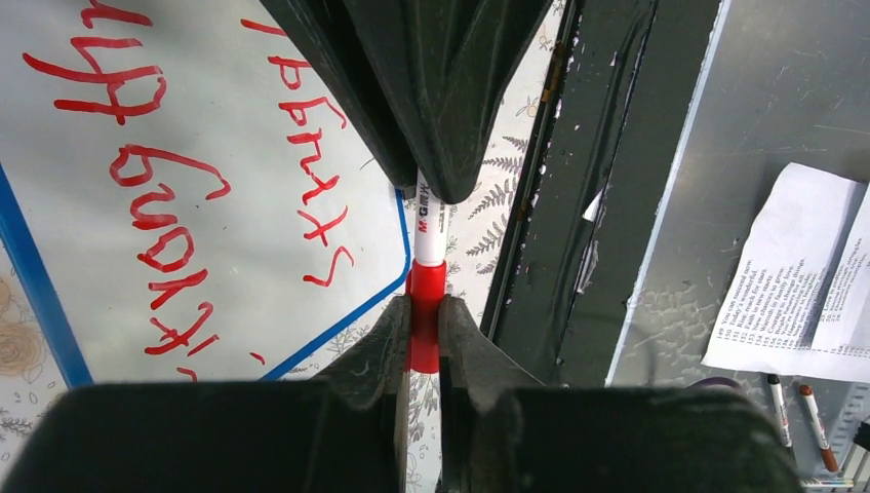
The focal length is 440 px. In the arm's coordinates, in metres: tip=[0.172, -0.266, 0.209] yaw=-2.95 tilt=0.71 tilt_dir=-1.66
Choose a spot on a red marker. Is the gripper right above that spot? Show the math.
Red marker: pixel (427, 279)
Spot straight below the gripper: (382, 237)
Gap right in the picture ≈ -0.004 m
Gap up in the picture ≈ 0.013 m (measured in the arm's xy plane; from this camera angle, the point appears below the landing spot)
Picture right, in the arm's axes = (cos(yaw), sin(yaw)) = (cos(-2.95), sin(-2.95)) = (-0.982, -0.190)
Picture up, in the arm's axes = (-sin(yaw), cos(yaw)) = (0.190, -0.982)
Move = gap right × picture right + gap up × picture up = -0.004 × (-0.982, -0.190) + 0.013 × (0.190, -0.982) = (0.006, -0.012) m
Goal = tip + move = (0.172, -0.266) + (0.006, -0.012) = (0.178, -0.278) m
Length of the move = √(0.006² + (-0.012)²) = 0.013 m
Lined up (within 0.02 m)? 0.013 < 0.02, so yes
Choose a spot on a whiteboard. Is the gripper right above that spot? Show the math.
Whiteboard: pixel (206, 241)
Spot straight below the gripper: (382, 237)
Gap right in the picture ≈ -0.083 m
Gap up in the picture ≈ 0.015 m
Picture right, in the arm's axes = (cos(yaw), sin(yaw)) = (cos(-2.95), sin(-2.95)) = (-0.982, -0.190)
Picture up, in the arm's axes = (-sin(yaw), cos(yaw)) = (0.190, -0.982)
Move = gap right × picture right + gap up × picture up = -0.083 × (-0.982, -0.190) + 0.015 × (0.190, -0.982) = (0.084, 0.001) m
Goal = tip + move = (0.172, -0.266) + (0.084, 0.001) = (0.256, -0.265) m
Length of the move = √(0.084² + 0.001²) = 0.084 m
Lined up (within 0.02 m)? 0.084 ≥ 0.02, so no
